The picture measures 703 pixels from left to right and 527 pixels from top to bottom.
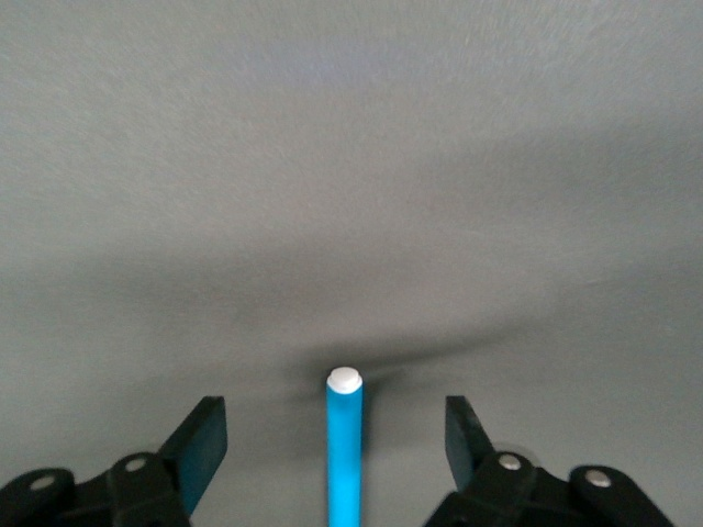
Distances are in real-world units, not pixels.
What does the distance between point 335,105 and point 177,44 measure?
61mm

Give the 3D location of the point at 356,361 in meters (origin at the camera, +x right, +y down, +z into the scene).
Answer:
(0.001, 0.043, 0.190)

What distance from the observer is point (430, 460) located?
206 millimetres

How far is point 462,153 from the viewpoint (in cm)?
16.4

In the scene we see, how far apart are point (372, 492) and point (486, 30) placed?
21.1 cm

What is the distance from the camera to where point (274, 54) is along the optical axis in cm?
15.4

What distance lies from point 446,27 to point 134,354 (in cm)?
18.5

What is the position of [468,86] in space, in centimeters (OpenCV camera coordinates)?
(4.2, -6.6, 15.7)

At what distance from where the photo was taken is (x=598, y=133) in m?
0.162

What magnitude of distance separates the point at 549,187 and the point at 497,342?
0.069m

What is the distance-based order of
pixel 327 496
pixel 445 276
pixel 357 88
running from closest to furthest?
pixel 357 88 → pixel 445 276 → pixel 327 496

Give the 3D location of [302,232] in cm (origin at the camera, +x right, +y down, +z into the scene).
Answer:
(-2.1, -1.3, 17.3)

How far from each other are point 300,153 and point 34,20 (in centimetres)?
10.4

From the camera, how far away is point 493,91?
0.158 m

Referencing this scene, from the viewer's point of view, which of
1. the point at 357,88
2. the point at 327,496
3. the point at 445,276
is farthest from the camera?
the point at 327,496

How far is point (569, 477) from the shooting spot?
0.101m

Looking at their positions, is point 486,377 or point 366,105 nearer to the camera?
point 366,105

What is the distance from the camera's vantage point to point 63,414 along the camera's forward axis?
198 millimetres

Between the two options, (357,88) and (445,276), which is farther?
(445,276)

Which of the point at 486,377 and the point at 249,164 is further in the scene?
the point at 486,377

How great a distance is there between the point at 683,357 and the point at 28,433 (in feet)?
1.008

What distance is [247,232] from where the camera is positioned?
0.173 m

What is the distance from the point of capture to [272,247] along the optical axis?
0.574ft
